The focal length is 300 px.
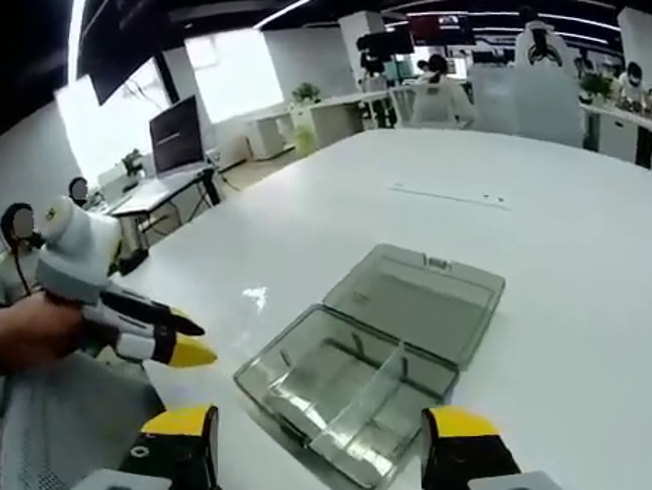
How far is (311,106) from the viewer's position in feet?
12.811

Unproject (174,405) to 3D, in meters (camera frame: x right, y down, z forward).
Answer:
(-0.173, 0.180, 0.272)

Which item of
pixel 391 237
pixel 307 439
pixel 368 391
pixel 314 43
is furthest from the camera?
pixel 314 43

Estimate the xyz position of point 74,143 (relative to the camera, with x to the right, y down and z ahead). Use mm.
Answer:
(-3437, -1551, 2866)

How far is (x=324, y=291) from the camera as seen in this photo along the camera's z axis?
1.301 feet

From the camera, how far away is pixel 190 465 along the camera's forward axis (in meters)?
0.057

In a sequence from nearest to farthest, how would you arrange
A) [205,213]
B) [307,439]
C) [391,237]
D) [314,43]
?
[307,439], [391,237], [205,213], [314,43]

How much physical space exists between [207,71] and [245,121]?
1178 millimetres

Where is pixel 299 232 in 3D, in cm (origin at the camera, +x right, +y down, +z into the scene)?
(-5.0, -2.3, 56.4)

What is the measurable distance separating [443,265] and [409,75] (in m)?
4.523

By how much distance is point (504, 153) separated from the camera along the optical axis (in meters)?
0.734

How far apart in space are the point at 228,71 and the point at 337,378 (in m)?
5.528

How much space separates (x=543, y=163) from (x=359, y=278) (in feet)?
2.235

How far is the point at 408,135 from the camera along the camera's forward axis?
1.092m

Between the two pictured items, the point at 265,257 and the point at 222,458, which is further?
the point at 265,257

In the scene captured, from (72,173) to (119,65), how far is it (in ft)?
11.826

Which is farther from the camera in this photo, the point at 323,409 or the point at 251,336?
the point at 251,336

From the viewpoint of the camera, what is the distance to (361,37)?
11.716 feet

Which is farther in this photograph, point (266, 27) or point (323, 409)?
point (266, 27)

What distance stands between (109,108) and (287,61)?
337.5 cm

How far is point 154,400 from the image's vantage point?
0.941 ft

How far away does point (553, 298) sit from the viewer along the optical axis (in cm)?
27.8

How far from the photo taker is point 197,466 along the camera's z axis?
5.8cm
